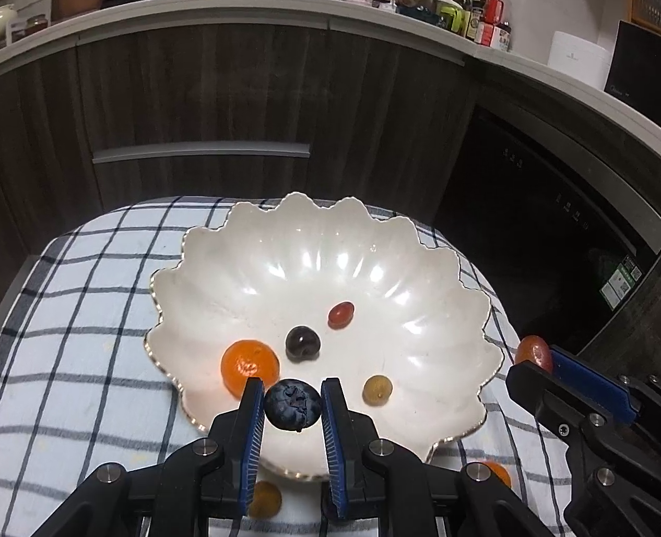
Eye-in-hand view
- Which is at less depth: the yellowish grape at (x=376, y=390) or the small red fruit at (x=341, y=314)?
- the yellowish grape
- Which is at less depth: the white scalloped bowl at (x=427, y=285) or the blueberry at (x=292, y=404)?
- the blueberry
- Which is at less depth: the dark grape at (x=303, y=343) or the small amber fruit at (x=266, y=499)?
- the small amber fruit
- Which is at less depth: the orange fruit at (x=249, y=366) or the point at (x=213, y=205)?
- the orange fruit at (x=249, y=366)
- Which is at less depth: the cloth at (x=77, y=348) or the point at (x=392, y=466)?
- the point at (x=392, y=466)
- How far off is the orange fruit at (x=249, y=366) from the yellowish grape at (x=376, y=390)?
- about 3.9 inches
